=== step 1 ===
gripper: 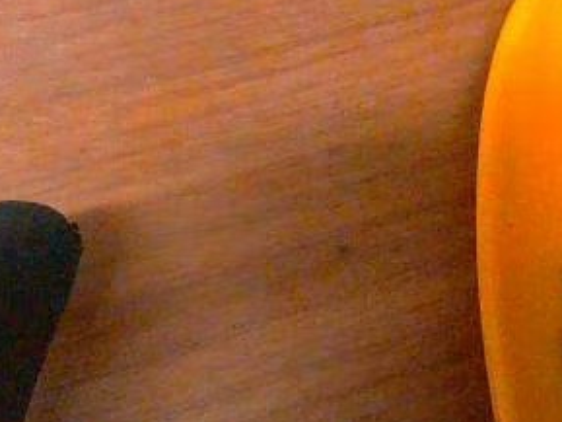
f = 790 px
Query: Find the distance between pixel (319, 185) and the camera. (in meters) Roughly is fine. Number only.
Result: 0.12
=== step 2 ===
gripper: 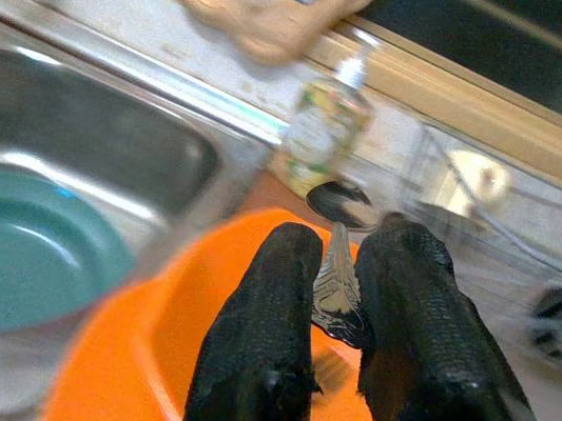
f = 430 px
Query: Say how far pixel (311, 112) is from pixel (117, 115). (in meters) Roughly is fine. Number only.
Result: 0.25
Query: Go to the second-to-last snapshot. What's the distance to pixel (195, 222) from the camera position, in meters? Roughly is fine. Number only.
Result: 0.11
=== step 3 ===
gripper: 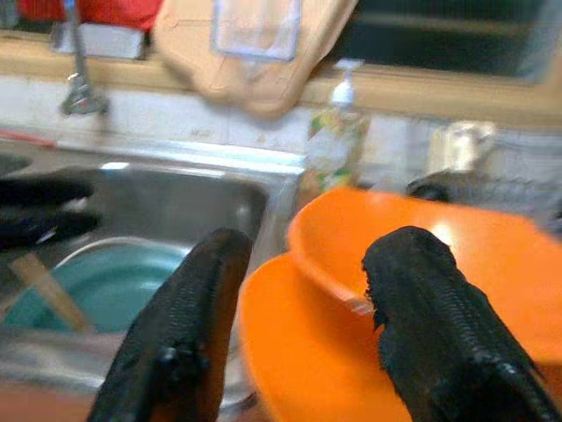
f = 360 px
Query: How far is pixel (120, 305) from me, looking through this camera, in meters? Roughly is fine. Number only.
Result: 0.41
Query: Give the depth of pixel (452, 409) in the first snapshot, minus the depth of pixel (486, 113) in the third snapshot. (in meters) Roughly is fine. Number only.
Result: -0.47
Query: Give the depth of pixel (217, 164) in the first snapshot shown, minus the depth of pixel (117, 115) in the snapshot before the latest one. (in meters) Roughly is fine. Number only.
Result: -0.41
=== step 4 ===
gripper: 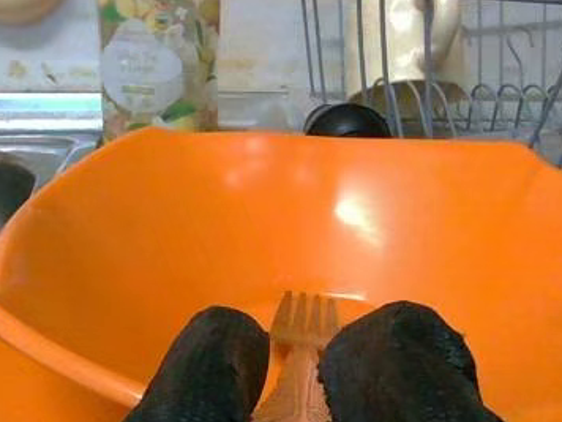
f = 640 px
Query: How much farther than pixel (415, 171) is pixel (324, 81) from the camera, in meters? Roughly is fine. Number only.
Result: 0.30
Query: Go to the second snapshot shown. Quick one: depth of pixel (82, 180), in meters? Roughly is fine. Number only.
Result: 0.55
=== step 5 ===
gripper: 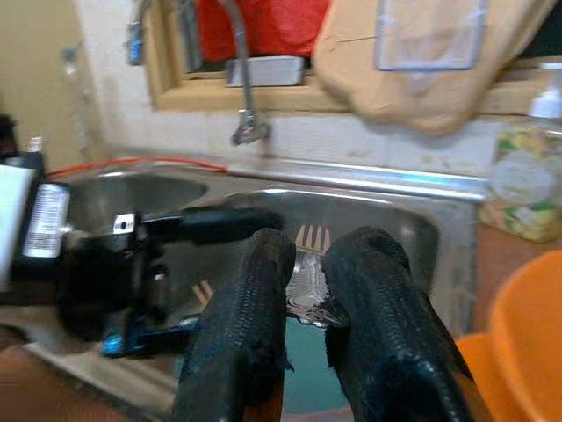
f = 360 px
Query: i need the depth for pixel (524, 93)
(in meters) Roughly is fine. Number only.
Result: 0.46
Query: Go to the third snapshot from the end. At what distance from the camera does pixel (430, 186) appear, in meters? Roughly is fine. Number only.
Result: 0.38
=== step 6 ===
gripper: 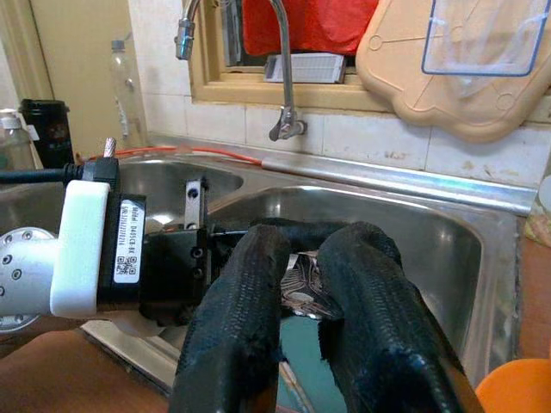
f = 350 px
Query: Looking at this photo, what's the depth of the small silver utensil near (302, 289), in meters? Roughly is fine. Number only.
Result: 0.10
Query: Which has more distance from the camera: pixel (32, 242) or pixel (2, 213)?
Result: pixel (2, 213)
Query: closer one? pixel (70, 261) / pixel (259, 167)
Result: pixel (70, 261)
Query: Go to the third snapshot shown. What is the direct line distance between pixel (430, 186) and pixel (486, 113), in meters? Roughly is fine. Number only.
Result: 0.29
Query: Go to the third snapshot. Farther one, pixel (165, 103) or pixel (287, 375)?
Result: pixel (165, 103)
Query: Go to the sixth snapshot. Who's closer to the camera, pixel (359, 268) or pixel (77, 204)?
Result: pixel (359, 268)
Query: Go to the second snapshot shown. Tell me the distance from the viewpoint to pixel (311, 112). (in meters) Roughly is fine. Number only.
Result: 0.45
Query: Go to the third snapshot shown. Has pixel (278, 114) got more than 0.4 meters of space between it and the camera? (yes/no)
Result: Yes
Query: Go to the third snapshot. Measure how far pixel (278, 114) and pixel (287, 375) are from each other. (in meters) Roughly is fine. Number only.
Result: 0.47
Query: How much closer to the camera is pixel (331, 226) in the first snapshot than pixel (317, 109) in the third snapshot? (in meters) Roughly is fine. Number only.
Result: 0.48
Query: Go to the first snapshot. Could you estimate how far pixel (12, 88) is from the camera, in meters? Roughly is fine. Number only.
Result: 0.12
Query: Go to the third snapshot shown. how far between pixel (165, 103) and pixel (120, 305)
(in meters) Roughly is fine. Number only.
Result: 0.36
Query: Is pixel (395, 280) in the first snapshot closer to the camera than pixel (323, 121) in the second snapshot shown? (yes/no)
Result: Yes
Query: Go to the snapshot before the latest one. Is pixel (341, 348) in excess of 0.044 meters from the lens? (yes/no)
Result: Yes
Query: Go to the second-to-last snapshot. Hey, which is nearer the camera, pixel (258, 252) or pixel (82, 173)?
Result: pixel (258, 252)
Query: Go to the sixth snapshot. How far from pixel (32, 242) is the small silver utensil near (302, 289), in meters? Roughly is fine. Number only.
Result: 0.18
